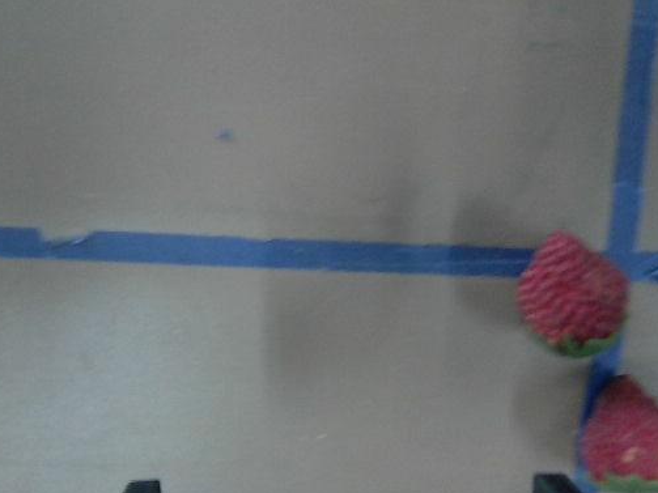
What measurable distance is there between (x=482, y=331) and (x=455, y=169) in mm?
55

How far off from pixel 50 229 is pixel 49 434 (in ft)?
0.227

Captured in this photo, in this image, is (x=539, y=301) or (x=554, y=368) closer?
(x=539, y=301)

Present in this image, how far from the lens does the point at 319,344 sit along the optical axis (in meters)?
0.202

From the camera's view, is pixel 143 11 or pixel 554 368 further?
pixel 554 368

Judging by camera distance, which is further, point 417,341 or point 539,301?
point 417,341

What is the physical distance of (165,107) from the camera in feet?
0.628

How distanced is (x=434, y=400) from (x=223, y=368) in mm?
73

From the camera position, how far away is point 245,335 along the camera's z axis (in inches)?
7.85

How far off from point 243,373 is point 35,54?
0.121m

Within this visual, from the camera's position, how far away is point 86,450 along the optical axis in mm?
199

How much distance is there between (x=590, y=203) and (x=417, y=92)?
2.66 inches

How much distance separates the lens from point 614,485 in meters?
0.190

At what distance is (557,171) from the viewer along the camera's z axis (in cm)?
20.3

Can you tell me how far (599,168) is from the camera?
0.667ft

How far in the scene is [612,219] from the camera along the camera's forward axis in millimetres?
205

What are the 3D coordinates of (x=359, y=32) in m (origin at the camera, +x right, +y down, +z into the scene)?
(0.009, -0.067, 0.194)

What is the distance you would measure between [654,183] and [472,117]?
64 millimetres

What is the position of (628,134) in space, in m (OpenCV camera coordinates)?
(0.097, -0.036, 0.203)

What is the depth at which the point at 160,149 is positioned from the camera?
19.2cm

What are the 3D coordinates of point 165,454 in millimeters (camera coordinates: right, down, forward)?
(-55, 71, 201)
